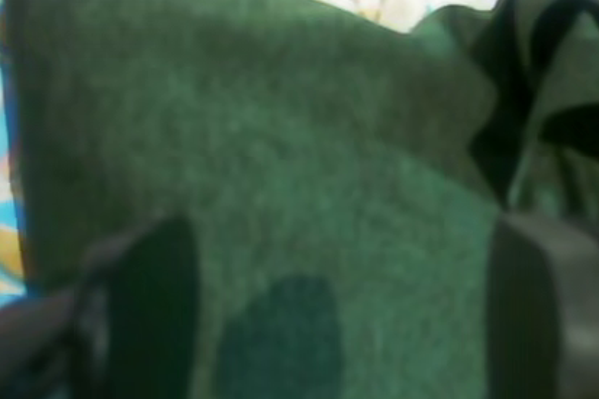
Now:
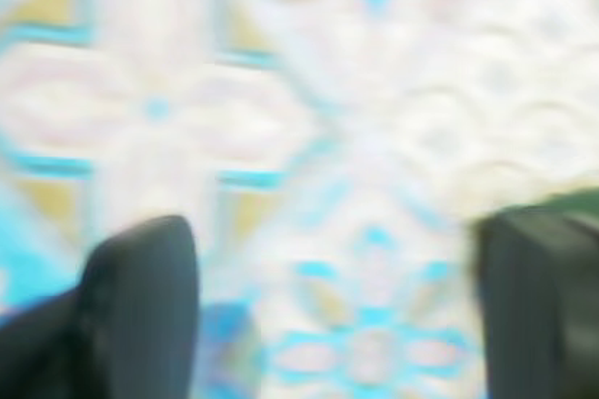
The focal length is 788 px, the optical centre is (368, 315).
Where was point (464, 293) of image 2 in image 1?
hidden
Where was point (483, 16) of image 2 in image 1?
out of view
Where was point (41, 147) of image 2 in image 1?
out of view
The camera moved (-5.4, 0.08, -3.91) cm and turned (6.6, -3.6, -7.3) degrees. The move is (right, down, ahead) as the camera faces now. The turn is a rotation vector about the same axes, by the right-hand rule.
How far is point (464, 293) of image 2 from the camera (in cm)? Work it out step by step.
In image 1: hidden, so can't triangulate
Estimated depth ≈ 24.1 cm
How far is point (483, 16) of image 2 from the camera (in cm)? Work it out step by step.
In image 1: out of view, so can't triangulate
Estimated depth ≈ 24.1 cm
